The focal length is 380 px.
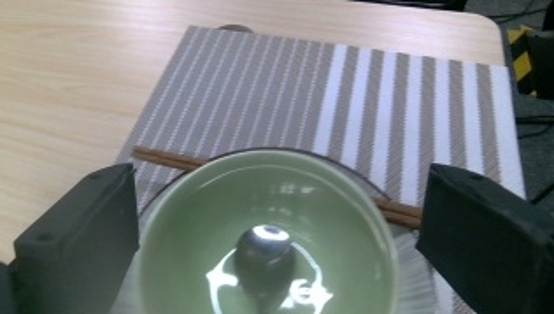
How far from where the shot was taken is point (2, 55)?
1.211ft

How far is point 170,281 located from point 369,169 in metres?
0.17

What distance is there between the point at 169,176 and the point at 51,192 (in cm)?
9.2

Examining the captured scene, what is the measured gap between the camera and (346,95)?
1.092 ft

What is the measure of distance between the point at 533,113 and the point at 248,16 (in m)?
1.06

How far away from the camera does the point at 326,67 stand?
35.2 cm

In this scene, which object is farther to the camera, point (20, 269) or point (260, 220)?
point (260, 220)

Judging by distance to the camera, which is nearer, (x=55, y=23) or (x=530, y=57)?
(x=55, y=23)

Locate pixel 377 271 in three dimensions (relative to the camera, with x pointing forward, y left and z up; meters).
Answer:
(0.184, -0.047, -0.054)

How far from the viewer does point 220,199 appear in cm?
21.7

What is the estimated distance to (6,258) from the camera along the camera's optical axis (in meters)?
0.25

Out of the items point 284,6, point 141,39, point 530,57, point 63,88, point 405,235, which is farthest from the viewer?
point 530,57

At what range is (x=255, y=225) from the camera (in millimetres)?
237

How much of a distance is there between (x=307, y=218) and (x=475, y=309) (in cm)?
14.7

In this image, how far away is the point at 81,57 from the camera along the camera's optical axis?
366 mm

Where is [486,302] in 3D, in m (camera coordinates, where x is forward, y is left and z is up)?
(0.077, -0.041, -0.028)

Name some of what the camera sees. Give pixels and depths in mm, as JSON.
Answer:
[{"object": "spoon bowl", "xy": [281, 248], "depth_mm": 227}]

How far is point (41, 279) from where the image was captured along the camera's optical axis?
0.197 feet
